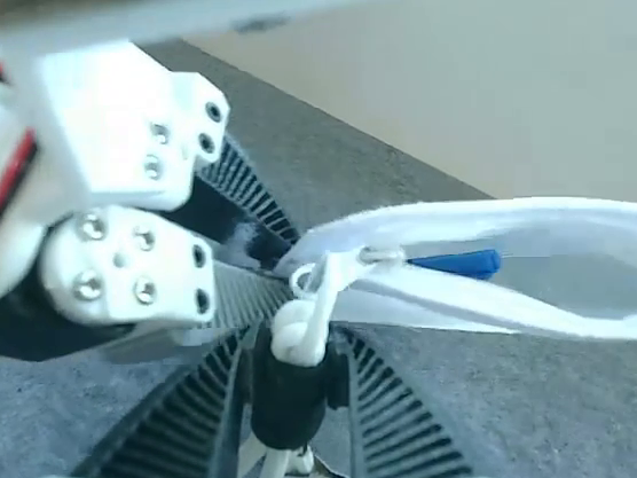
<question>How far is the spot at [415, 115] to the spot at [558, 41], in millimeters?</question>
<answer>about 131 millimeters</answer>
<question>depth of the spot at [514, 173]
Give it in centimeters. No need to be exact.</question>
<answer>about 44 centimeters</answer>
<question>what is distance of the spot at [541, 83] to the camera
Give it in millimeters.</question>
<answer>about 409 millimeters</answer>
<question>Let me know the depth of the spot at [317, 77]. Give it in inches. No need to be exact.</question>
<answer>about 21 inches</answer>
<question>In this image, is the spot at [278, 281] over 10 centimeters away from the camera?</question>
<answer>yep</answer>
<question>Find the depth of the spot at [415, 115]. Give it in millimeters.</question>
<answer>about 477 millimeters</answer>
